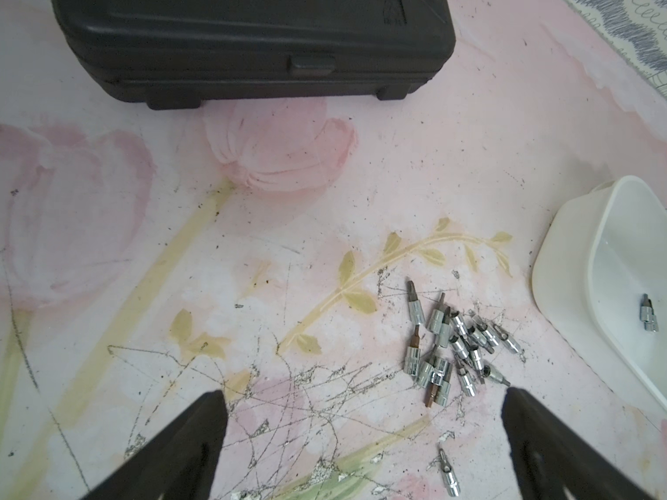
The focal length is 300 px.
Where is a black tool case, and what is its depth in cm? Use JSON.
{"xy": [172, 45], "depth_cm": 14.3}
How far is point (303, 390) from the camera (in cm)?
20.7
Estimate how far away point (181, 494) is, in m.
0.080
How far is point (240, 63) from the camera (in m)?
0.165
